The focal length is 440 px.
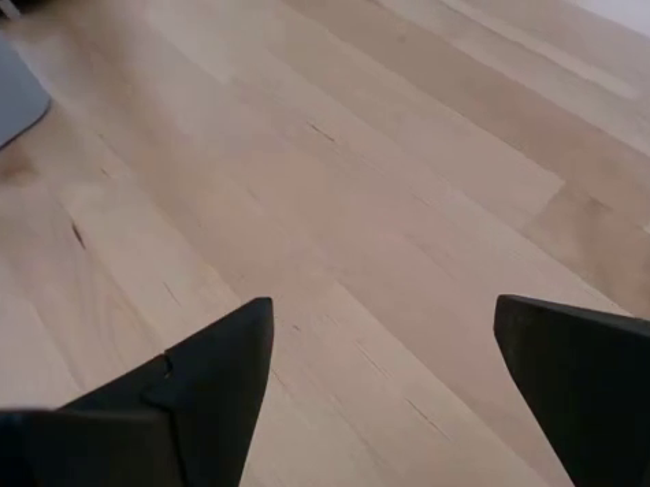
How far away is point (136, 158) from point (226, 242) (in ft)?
0.345

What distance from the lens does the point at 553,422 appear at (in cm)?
8.3

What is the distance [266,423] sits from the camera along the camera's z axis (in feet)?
0.734

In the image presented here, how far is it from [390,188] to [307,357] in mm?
115

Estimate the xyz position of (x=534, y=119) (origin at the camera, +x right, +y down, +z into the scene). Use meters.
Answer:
(0.138, -0.081, 0.284)

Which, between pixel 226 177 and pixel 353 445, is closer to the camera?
pixel 353 445

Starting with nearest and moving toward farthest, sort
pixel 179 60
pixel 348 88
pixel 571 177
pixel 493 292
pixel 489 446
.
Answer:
pixel 489 446 → pixel 493 292 → pixel 571 177 → pixel 348 88 → pixel 179 60

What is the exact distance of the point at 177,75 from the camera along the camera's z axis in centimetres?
35.7

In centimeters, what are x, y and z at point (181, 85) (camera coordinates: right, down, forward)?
(-11.1, -12.3, 35.1)

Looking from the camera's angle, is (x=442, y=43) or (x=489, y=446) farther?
(x=442, y=43)

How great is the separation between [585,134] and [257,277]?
0.731 feet

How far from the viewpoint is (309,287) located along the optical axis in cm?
25.4

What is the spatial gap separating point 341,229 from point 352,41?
0.167 m

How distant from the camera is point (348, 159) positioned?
293 mm

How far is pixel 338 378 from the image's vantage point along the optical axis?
228mm

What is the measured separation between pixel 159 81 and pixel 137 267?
0.536 feet

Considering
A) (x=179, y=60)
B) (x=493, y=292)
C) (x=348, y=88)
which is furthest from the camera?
(x=179, y=60)

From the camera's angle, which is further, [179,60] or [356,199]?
[179,60]

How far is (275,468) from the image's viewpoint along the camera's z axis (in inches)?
8.39

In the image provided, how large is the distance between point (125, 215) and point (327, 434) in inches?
7.54

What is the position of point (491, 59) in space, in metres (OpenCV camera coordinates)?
(0.121, -0.133, 0.314)

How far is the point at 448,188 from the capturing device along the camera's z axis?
27.1cm

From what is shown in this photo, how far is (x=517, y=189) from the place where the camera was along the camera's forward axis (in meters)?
0.262
